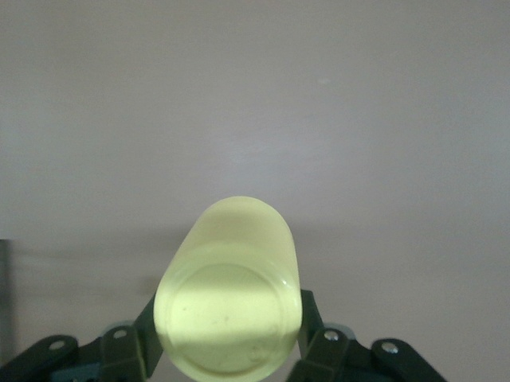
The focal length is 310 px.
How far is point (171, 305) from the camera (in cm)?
11.5
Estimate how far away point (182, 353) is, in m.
0.117
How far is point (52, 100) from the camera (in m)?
0.368
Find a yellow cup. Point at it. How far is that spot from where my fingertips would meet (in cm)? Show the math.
Where the fingertips would meet: pixel (236, 304), depth ~ 16.4 cm
Yellow cup: pixel (227, 304), depth ~ 11.4 cm
Forward = object depth - fingertip depth = 11.4 - 16.4 = -5.0 cm
Right of the fingertips ~ 0.0 cm
Down from the fingertips ~ -1.8 cm
Straight-line distance = sqrt(forward**2 + right**2 + down**2) = sqrt((-5.0)**2 + 0.0**2 + (-1.8)**2) = 5.3 cm
